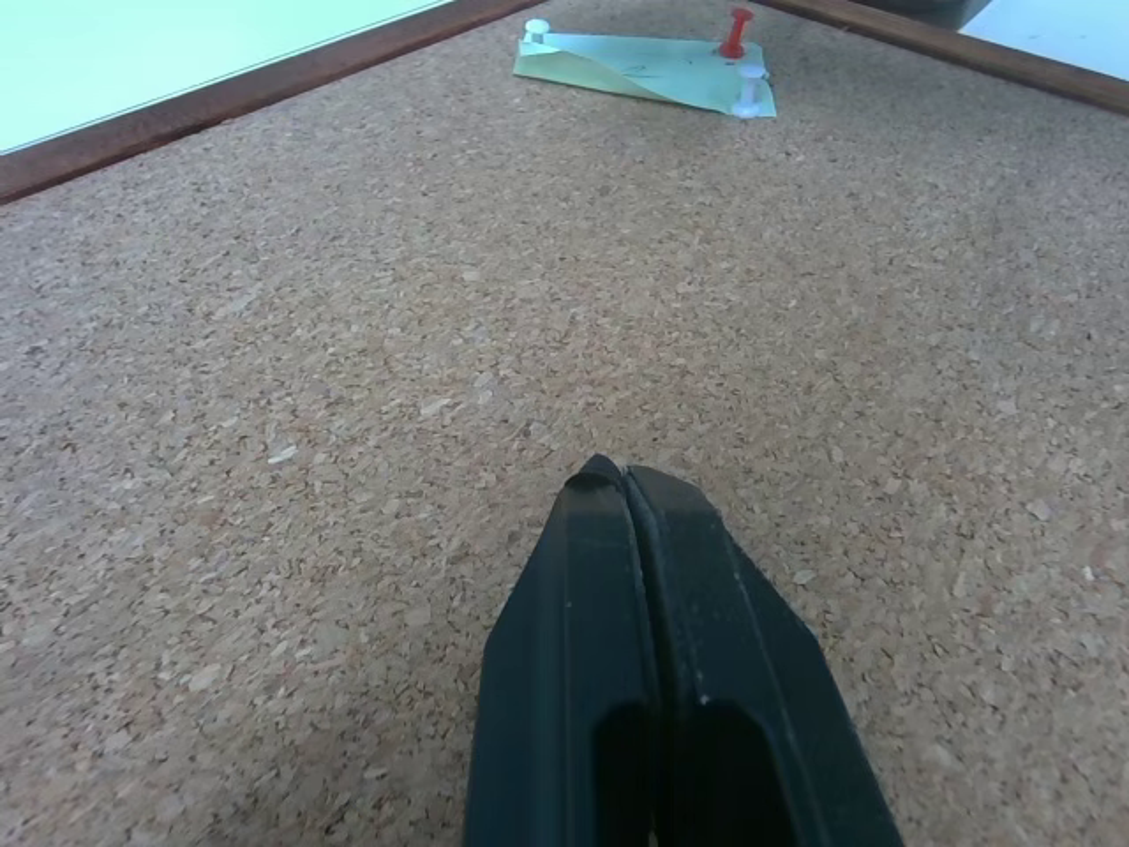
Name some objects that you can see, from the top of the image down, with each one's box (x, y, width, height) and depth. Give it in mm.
1. cork board: [0, 12, 1129, 833]; 119 mm
2. white push pin: [524, 19, 26, 25]; 222 mm
3. green paper strip: [513, 32, 263, 84]; 202 mm
4. white push pin: [732, 62, 34, 56]; 191 mm

